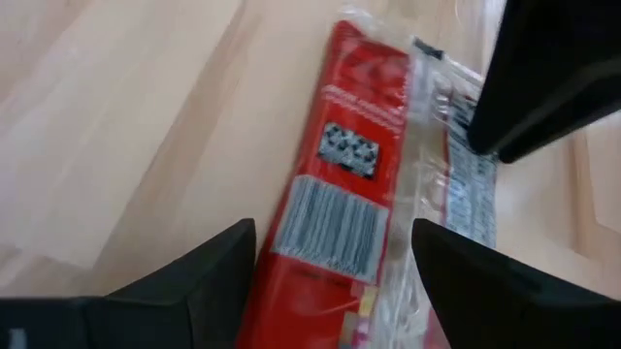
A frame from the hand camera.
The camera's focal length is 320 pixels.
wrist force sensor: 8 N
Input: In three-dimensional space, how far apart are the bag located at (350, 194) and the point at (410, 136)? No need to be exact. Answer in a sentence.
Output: The distance of the bag located at (350, 194) from the point at (410, 136) is about 41mm.
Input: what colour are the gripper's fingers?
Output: the gripper's fingers are black.
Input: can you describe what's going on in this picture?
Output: a shiny packet with red and clear-looking parts and some white printed patches is lying on a pale, wood-like surface. black gripper fingers reach in from the bottom and right edges around it, and the picture is a bit blurry.
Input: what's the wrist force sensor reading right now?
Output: 8 N
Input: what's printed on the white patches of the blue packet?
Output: the packet with the white patches is actually red, and its print is too blurry to read.
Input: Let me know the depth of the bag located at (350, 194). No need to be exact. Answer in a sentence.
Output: From where the picture was taken, the bag located at (350, 194) is about 116mm away.
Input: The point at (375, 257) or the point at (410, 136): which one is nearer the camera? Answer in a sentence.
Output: Of the point at (375, 257) and the point at (410, 136), the one in front from the camera's view is the point at (375, 257).
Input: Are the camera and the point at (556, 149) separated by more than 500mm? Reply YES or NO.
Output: NO.
